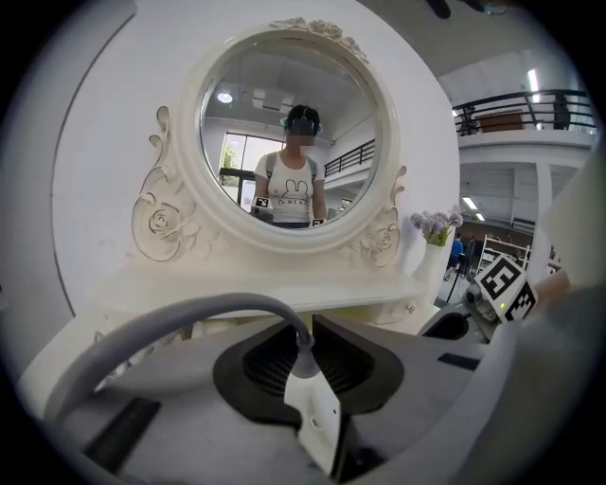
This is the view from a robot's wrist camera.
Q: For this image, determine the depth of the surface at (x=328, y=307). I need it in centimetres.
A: around 21.6 centimetres
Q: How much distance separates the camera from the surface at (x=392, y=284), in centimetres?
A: around 31.6 centimetres
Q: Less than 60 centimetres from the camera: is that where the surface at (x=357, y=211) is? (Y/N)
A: Y
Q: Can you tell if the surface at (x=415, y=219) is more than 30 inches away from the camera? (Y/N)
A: N
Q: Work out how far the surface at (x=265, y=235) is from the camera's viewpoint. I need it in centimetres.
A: around 26.6 centimetres
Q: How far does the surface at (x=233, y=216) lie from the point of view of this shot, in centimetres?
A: around 24.2 centimetres
